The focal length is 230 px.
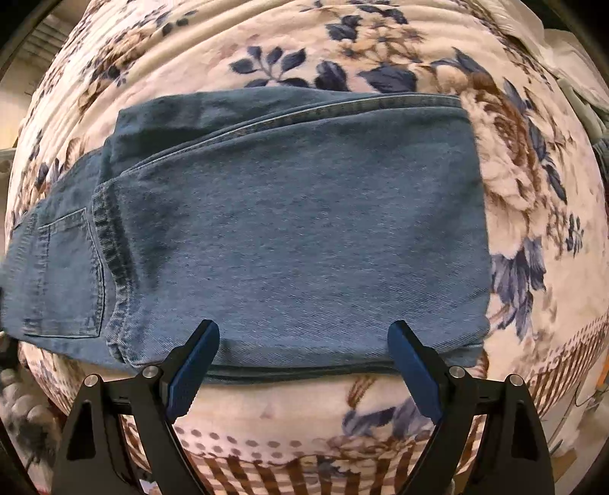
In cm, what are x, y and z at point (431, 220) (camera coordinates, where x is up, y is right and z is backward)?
(4.6, 16.2, -26.1)

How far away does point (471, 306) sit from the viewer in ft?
0.824

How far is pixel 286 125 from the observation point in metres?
0.259

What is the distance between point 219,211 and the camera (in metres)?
0.277

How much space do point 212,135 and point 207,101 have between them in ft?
0.184

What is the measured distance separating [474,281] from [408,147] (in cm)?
20.0

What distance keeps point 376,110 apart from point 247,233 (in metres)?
0.226

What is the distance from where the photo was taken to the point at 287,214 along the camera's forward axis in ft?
0.903

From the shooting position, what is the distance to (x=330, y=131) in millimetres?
257

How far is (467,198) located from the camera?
0.255 meters

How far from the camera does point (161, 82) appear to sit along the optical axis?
294 mm

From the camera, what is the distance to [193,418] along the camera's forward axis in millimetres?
315

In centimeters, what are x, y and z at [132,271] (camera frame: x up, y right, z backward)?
(-2.1, -24.8, -27.6)

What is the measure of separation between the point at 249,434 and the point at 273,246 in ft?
1.044

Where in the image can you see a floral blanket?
(533, 197)
